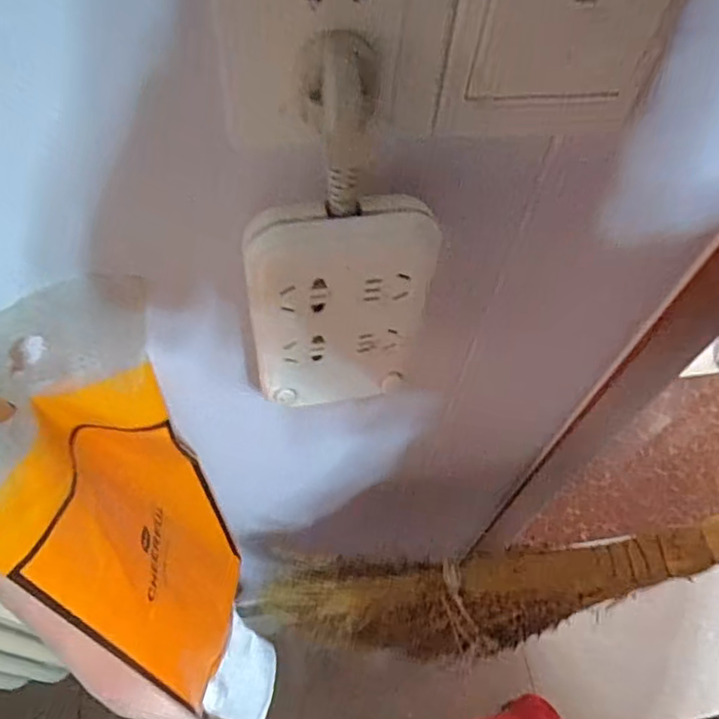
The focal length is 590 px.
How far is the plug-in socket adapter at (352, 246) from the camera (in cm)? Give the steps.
Edge pixels: (371, 46), (272, 402)
Actual span ≈ 17.5 cm
Span in the image = sqrt((371 - 272)^2 + (402 - 46)^2) = 370 px
Distance from the camera = focal length * actual span / span in the image = 590 * 17.5 / 370 = 27.9 cm
